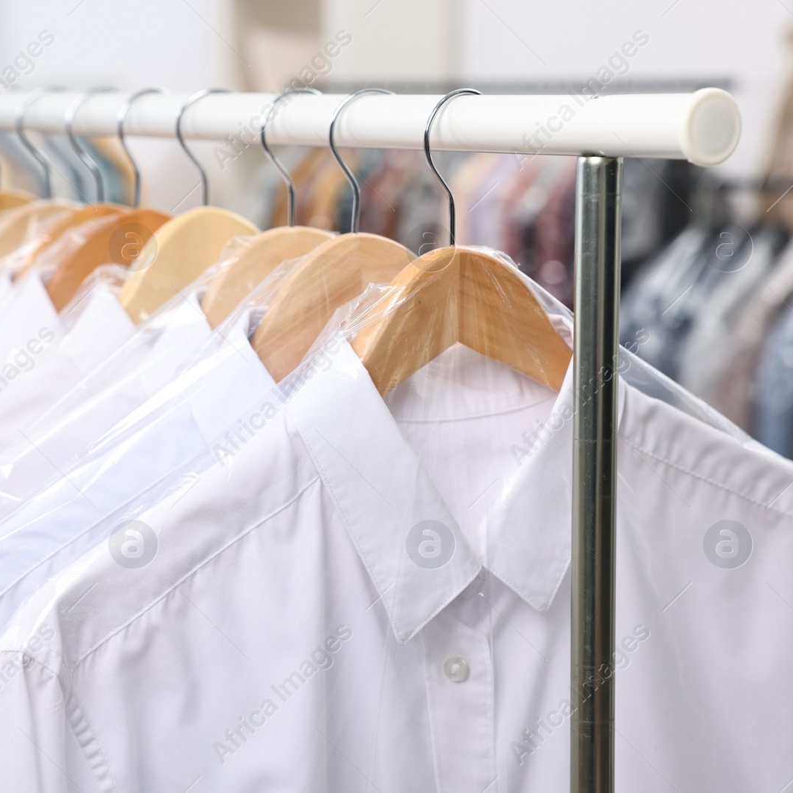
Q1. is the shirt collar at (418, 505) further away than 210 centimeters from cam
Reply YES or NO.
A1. NO.

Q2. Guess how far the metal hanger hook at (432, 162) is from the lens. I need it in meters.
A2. 1.049 meters.

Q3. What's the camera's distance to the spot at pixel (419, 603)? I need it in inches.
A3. 41.3 inches.

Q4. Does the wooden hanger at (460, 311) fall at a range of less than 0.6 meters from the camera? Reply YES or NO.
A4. NO.

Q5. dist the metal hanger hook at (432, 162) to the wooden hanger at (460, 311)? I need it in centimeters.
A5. 10.1 centimeters.

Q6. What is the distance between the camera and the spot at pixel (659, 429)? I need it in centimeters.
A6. 111.4 centimeters.

